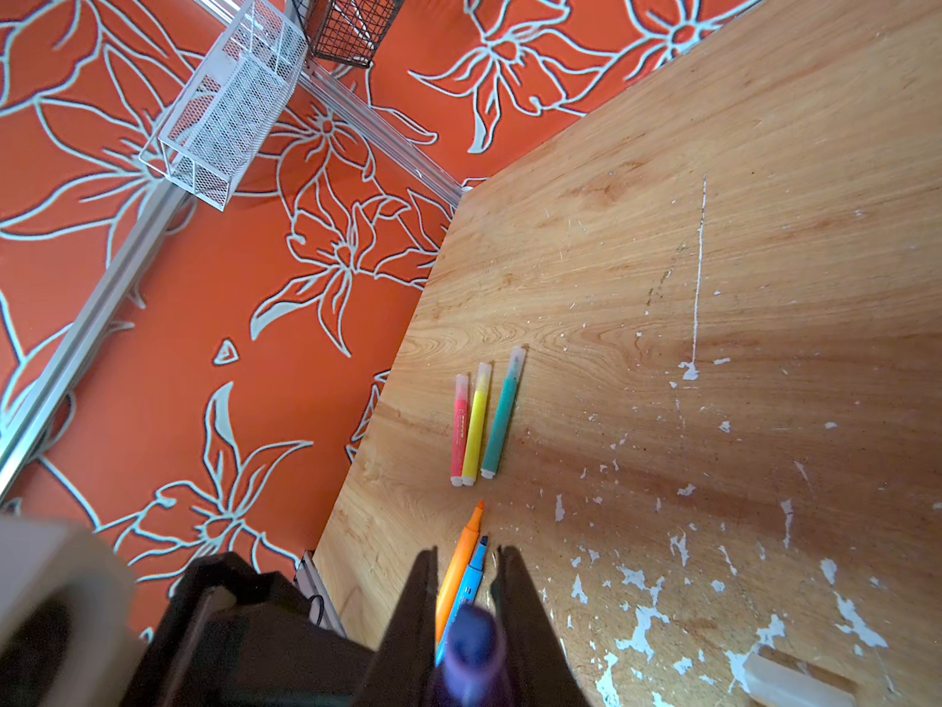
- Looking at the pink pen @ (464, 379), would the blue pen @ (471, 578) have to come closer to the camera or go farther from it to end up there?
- Farther
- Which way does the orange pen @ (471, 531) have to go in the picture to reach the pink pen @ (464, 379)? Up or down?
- Up
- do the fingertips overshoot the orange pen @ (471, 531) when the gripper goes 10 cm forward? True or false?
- False
